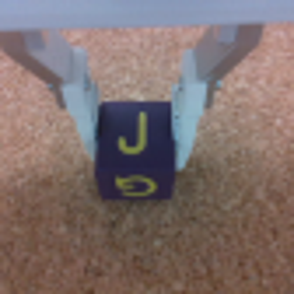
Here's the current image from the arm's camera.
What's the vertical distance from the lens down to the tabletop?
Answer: Approximately 17.7 cm
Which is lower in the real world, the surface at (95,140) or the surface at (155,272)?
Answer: The surface at (155,272)
